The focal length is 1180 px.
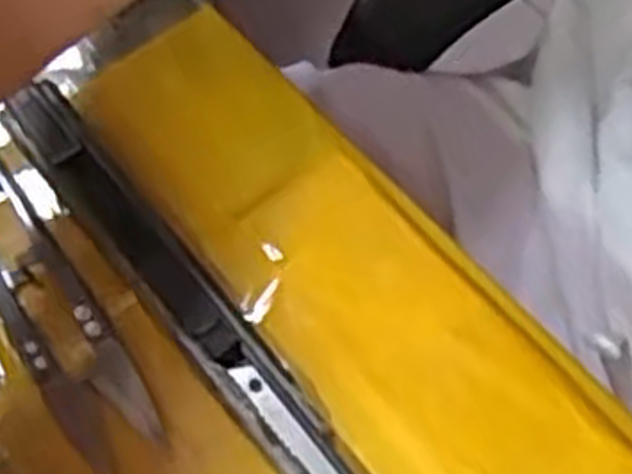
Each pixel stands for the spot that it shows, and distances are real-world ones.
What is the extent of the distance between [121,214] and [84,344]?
0.035 m

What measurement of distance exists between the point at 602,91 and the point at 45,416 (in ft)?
0.812

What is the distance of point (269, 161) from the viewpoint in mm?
325

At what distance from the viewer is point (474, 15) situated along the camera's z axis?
488mm

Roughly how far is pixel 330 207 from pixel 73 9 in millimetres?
91

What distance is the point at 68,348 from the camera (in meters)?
0.308

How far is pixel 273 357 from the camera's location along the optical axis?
0.971 feet

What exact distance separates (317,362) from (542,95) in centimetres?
19.7

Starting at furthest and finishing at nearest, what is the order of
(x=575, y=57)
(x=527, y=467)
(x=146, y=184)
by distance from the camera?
(x=575, y=57) > (x=146, y=184) > (x=527, y=467)

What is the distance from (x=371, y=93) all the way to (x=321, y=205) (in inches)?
5.64

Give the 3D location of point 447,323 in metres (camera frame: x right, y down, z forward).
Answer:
(0.034, 0.022, 0.306)

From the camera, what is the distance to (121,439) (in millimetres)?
299

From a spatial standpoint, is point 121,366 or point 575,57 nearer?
point 121,366

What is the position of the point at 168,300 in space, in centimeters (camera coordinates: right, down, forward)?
(-3.7, 1.6, 30.3)

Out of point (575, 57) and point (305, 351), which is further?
point (575, 57)

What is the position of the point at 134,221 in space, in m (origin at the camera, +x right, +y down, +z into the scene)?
(-0.048, -0.004, 0.314)

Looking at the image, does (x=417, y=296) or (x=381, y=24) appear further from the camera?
(x=381, y=24)

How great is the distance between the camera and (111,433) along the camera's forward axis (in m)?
0.300

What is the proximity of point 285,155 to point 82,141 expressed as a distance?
0.055 m

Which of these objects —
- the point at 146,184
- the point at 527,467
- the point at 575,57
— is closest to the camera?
the point at 527,467

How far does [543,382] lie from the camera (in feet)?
0.984

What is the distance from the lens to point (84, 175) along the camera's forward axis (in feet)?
1.046

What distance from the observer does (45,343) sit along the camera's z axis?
30.8cm
